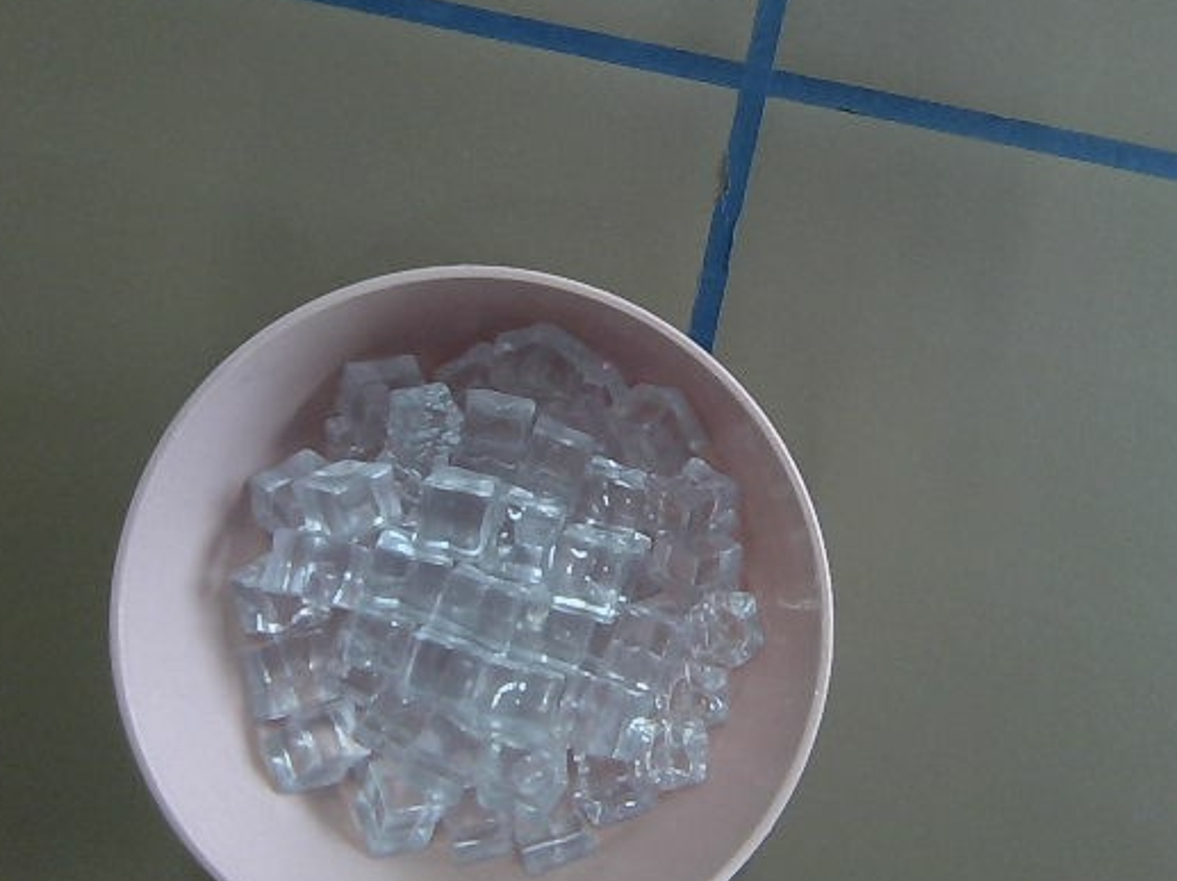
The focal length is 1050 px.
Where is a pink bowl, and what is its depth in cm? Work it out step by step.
Pixel: (281, 852)
Endpoints: (112, 607), (829, 607)
Span in the image = 829 − 112 = 717 px
Real span ≈ 20.1 cm
Distance = focal length × real span / span in the image = 1050 × 20.1 / 717 = 29.4 cm
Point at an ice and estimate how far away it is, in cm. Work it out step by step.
Pixel: (310, 750)
Endpoints: (268, 765), (350, 737)
Span in the image = √((350 − 268)² + (765 − 737)²) = 87 px
Real span ≈ 2.7 cm
Distance = focal length × real span / span in the image = 1050 × 2.7 / 87 = 32.6 cm
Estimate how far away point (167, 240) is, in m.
0.390
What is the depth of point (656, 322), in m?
0.294
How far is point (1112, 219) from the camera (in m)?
0.392
